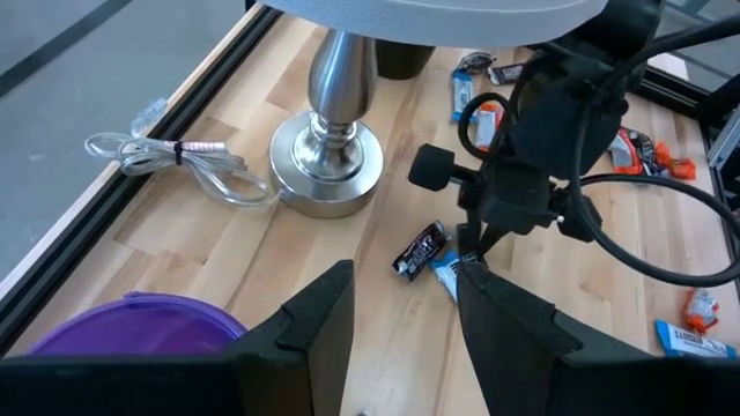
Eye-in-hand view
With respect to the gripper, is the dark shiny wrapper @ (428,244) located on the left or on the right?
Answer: Right
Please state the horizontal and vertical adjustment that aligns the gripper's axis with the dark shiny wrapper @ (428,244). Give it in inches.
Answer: 1.9 in right, then 4.6 in down
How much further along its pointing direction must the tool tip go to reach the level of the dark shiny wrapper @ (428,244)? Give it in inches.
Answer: 10.8 in
